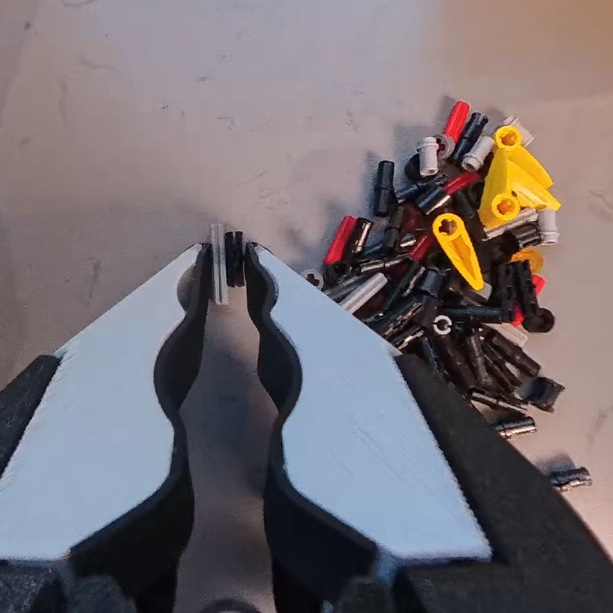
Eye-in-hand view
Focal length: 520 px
(1) Report the depth value at point (211, 290). Measure in m. Answer in a sentence.
Solution: The photo places point (211, 290) at a depth of 0.151 m.
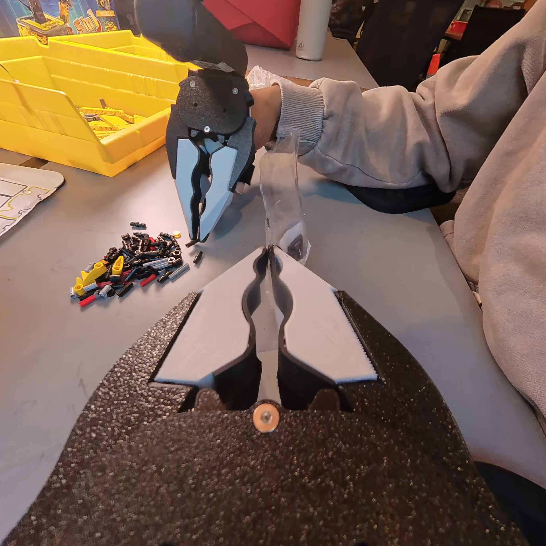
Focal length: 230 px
(2) Report the depth value at point (536, 306). Measure in m. Answer in a sentence.
Solution: The photo places point (536, 306) at a depth of 0.184 m.
